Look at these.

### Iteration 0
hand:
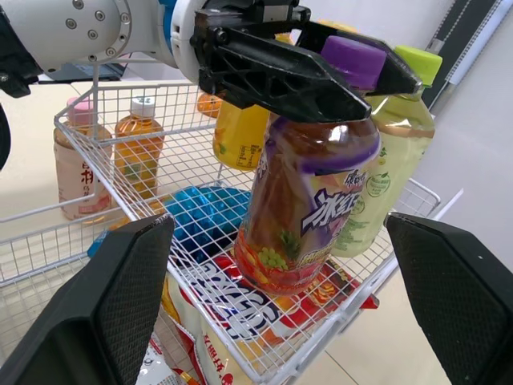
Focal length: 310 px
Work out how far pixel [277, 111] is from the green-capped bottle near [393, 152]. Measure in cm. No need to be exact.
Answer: About 10 cm.
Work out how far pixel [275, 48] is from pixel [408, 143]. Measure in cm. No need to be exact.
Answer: Best guess: 12 cm.
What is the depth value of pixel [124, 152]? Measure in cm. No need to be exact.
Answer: Depth: 35 cm.
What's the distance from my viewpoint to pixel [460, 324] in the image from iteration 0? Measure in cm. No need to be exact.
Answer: Approximately 7 cm.
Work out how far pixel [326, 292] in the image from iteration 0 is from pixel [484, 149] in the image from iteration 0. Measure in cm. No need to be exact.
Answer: Around 55 cm, point to point.

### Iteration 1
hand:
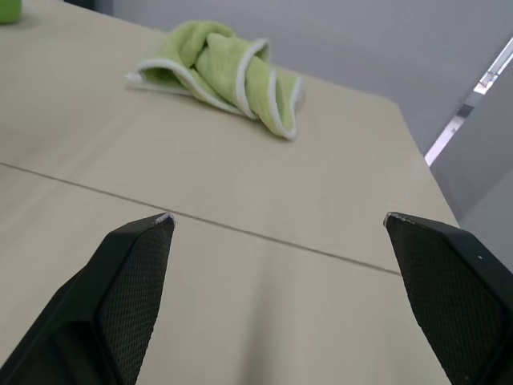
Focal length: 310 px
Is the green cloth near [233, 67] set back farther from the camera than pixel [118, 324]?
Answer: Yes.
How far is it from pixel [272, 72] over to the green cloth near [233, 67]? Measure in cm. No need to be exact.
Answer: About 4 cm.
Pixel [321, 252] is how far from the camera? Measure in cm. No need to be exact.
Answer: Looks like 24 cm.
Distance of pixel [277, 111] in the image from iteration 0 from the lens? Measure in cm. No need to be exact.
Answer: Around 14 cm.
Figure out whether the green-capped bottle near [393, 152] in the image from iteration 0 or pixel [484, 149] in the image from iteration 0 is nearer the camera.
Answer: The nearer one is the green-capped bottle near [393, 152] in the image from iteration 0.
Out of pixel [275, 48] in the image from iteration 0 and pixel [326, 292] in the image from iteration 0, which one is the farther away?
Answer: The more distant is pixel [326, 292] in the image from iteration 0.
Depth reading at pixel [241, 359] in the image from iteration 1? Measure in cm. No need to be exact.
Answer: 17 cm or so.
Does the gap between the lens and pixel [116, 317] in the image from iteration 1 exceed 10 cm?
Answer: No.
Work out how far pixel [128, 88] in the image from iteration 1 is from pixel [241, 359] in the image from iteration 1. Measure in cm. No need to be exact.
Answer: They're about 31 cm apart.
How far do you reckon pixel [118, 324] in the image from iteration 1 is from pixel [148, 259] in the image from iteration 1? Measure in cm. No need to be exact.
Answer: 2 cm or so.
